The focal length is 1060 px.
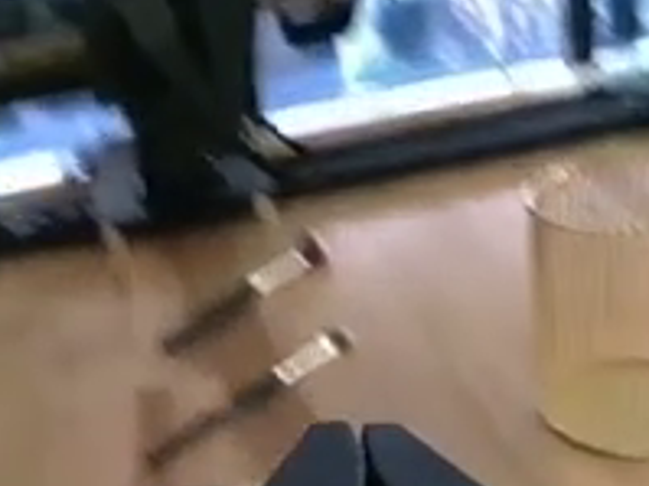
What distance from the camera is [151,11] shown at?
1.402 ft

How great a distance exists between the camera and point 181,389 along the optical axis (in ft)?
1.761

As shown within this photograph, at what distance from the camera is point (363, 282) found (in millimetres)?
622

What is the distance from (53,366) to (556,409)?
0.276 metres

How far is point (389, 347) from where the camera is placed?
548mm

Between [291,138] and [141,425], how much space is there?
358 millimetres

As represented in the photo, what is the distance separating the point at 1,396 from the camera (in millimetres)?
554

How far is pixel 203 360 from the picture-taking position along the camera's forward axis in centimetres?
56.0

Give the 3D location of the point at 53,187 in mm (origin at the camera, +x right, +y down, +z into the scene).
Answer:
(-203, -41, 788)

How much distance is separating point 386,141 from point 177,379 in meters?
0.317

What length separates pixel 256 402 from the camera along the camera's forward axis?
1.686 ft

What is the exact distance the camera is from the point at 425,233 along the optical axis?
67.6 cm

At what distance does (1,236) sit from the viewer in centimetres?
72.9

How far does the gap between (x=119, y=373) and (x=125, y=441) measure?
0.069m

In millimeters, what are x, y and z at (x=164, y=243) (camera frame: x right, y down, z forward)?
(-110, 1, 719)

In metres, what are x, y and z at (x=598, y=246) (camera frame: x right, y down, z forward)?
(0.102, 0.002, 0.406)
